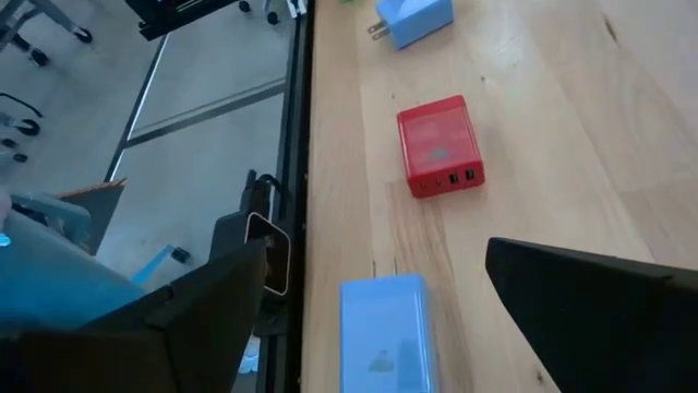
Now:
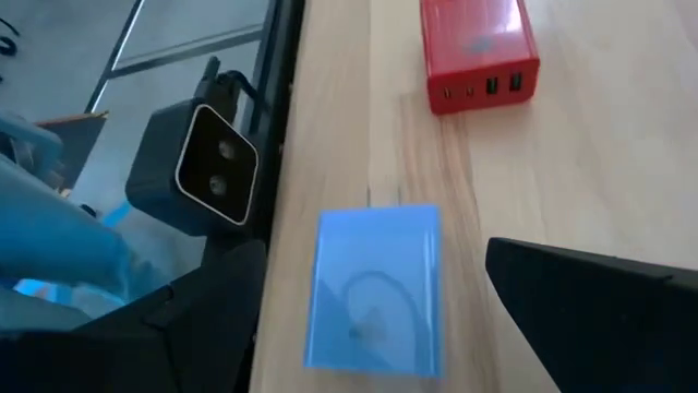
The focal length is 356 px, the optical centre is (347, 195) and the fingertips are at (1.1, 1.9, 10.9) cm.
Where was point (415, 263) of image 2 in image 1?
[410, 317]
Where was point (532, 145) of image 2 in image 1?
[487, 218]
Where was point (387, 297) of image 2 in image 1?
[395, 342]
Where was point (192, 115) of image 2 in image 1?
[246, 223]
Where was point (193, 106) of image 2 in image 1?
[246, 215]
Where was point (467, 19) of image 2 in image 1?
[431, 134]
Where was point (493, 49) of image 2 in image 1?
[451, 155]
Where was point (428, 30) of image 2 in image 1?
[405, 143]
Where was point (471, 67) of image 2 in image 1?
[437, 168]
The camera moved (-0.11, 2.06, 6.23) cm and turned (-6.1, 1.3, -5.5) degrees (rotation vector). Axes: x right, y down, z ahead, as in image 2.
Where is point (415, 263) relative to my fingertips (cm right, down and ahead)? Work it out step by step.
Same point in image 1: (410, 317)
Lens distortion: small
Corrected for the turn = (410, 317) rotated by (6.1, -1.3, 5.5) degrees = (390, 281)
Shift in x = 390 − 415 = -25 px
Pixels from centre = 390 − 347 = 43 px
Depth = (focal length × move right − pixels from centre × move ahead) / shift = (356 × (-0.11) − 43 × 6.23) / (-25) = (-39.16 − 267.89) / (-25) = -307.05 / (-25) = 12.3 cm
Right of the camera = (x − centre x) × depth / focal length = (415 − 347) × 12.3 / 356 = 2.3 cm
Down from the camera = (y − centre y) × depth / focal length = (263 − 195) × 12.3 / 356 = 2.3 cm
From the fingertips = (right, down, depth) − fingertips = (2.3, 2.3, 12.3) − (1.1, 1.9, 10.9) = (1.2, 0.4, 1.4) cm
Would the fingertips close on that exact spot? maybe
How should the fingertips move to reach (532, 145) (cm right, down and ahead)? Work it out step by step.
Same point in image 1: (487, 218)
Lens distortion: small
Corrected for the turn = (487, 218) rotated by (6.1, -1.3, 5.5) degrees = (476, 193)
Shift in x = 476 − 532 = -56 px
Pixels from centre = 476 − 347 = 129 px
Depth = (focal length × move right − pixels from centre × move ahead) / shift = (356 × (-0.11) − 129 × 6.23) / (-56) = (-39.16 − 803.67) / (-56) = -842.83 / (-56) = 15.1 cm
Right of the camera = (x − centre x) × depth / focal length = (532 − 347) × 15.1 / 356 = 7.8 cm
Down from the camera = (y − centre y) × depth / focal length = (145 − 195) × 15.1 / 356 = -2.1 cm
From the fingertips = (right, down, depth) − fingertips = (7.8, -2.1, 15.1) − (1.1, 1.9, 10.9) = (6.7, -4.0, 4.2) cm
Would the fingertips close on that exact spot? no
